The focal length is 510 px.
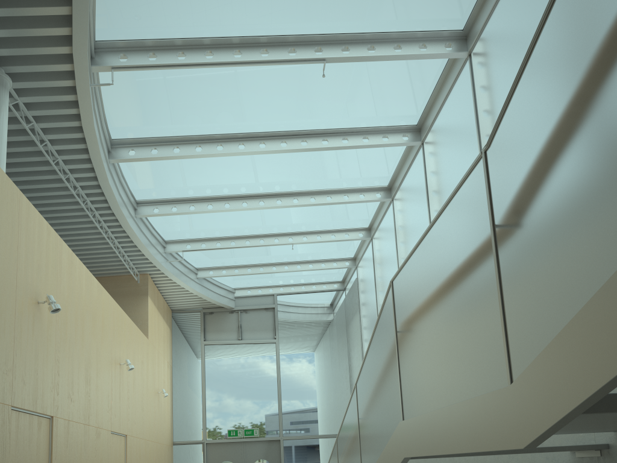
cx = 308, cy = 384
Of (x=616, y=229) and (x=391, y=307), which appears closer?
(x=616, y=229)

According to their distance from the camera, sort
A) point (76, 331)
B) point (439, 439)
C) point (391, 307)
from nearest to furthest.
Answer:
point (439, 439) → point (391, 307) → point (76, 331)

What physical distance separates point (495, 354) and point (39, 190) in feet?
23.9

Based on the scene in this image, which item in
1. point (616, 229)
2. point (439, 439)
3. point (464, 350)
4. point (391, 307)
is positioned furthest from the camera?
point (391, 307)

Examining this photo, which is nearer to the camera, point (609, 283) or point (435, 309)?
point (609, 283)

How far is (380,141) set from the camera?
294 inches

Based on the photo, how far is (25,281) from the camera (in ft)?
16.1

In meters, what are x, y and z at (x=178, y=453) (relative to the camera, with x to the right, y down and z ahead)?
(-3.33, 1.76, 13.13)

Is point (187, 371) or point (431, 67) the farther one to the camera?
point (187, 371)

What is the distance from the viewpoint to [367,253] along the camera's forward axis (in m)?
11.4

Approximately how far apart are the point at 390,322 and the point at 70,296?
4.22 meters

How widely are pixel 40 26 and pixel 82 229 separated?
13.9 feet

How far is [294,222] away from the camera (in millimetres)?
10208

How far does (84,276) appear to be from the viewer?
21.8ft

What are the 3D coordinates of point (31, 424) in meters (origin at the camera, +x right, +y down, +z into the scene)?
(-2.71, 0.39, 5.01)

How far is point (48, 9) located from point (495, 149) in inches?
172

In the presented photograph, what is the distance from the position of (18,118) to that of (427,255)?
16.1ft

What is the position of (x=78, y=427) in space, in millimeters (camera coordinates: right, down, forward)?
(-2799, 515, 6233)

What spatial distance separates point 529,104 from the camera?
180 cm

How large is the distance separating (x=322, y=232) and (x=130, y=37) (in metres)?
5.88

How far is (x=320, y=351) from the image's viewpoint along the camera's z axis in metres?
13.9

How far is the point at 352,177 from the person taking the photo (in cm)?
872

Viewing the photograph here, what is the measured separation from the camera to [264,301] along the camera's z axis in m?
14.0
